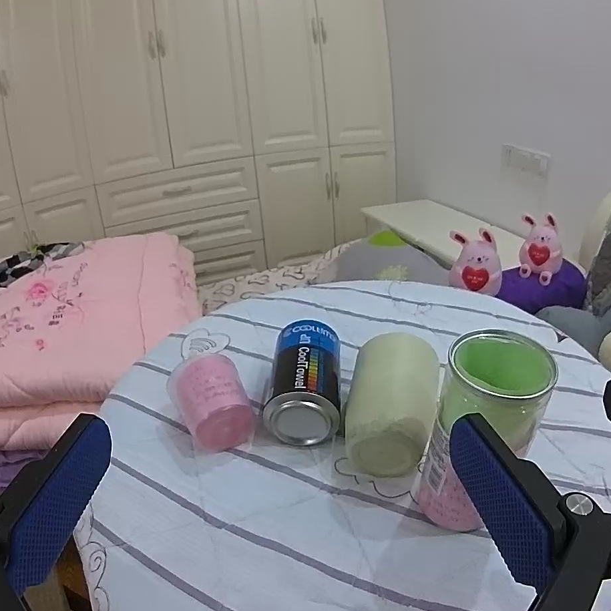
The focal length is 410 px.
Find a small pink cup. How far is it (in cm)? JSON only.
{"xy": [214, 404], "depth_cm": 32.4}
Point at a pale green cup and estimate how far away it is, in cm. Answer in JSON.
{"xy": [390, 404], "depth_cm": 28.9}
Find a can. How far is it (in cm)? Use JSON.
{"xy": [305, 387], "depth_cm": 31.7}
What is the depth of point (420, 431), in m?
0.28
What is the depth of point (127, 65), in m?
1.57
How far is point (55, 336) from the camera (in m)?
0.86
